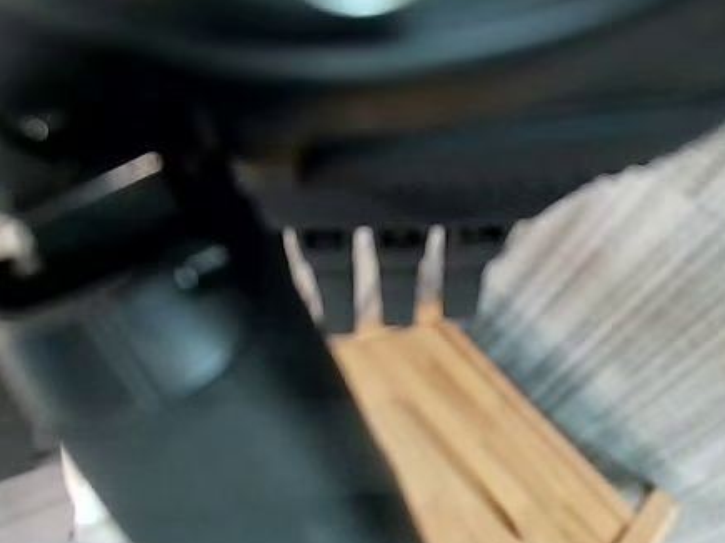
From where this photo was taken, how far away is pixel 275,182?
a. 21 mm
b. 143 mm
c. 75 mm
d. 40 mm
c. 75 mm
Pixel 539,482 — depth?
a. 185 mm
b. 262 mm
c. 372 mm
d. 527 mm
d. 527 mm
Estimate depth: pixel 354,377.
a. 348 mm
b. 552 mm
b. 552 mm
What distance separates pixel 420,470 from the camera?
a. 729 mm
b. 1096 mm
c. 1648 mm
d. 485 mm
d. 485 mm
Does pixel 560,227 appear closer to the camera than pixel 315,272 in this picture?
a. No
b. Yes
a. No
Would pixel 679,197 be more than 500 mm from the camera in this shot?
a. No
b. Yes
b. Yes
